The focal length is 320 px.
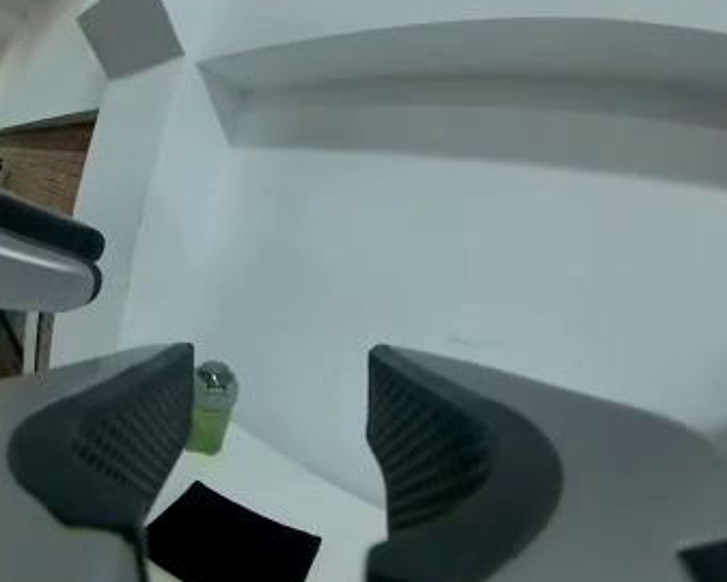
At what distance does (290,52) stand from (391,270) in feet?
1.390

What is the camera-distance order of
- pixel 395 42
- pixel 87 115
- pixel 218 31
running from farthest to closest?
pixel 87 115
pixel 218 31
pixel 395 42

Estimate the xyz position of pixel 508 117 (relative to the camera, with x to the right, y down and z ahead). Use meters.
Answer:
(0.248, -0.263, 0.473)

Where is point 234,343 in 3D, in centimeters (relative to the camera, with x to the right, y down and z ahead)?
(-27.0, 12.3, 68.2)

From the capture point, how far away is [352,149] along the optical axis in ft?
1.859

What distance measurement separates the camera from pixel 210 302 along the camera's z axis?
2.302 feet

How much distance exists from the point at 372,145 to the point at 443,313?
314mm

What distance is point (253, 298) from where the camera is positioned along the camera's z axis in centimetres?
65.9

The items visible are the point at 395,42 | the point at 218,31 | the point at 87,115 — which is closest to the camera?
the point at 395,42

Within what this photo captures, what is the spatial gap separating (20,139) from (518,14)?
3028 millimetres

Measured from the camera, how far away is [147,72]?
0.524 metres

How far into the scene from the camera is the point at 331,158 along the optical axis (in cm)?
58.2

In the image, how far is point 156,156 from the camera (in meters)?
0.509

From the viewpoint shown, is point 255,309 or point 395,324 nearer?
point 395,324

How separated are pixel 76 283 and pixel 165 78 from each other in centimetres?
66.5

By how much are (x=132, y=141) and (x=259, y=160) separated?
299mm

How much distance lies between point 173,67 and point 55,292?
66.4 cm

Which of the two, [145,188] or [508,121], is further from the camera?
[145,188]

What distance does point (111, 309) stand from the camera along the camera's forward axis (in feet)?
1.856

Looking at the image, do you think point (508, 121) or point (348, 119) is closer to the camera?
point (508, 121)

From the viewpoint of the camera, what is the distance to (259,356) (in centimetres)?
66.0

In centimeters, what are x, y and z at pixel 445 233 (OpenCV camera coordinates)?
(13.3, -8.7, 52.8)

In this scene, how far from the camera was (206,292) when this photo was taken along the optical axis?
705mm
